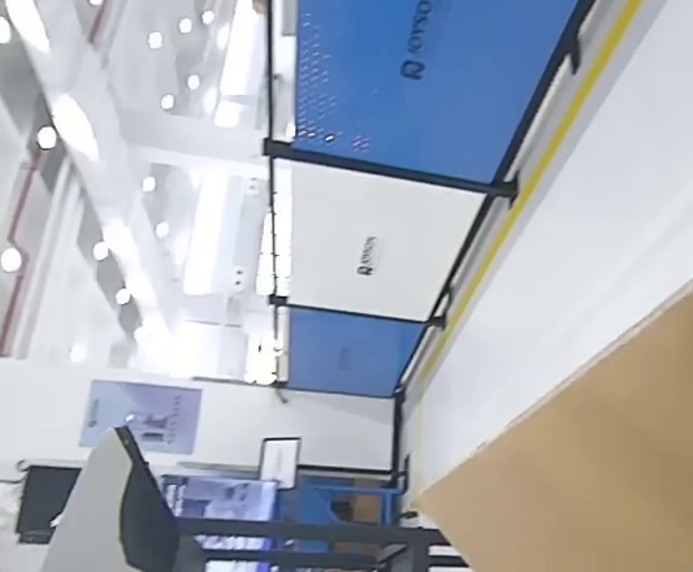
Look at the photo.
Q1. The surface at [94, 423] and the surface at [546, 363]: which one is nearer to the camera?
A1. The surface at [546, 363].

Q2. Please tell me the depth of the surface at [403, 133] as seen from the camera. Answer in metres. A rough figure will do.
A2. 2.6 m.

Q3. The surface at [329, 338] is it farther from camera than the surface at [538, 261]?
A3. Yep.

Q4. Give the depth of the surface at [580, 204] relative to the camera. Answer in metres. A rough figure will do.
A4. 2.1 m.

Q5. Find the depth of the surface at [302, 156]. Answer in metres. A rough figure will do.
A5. 2.7 m.

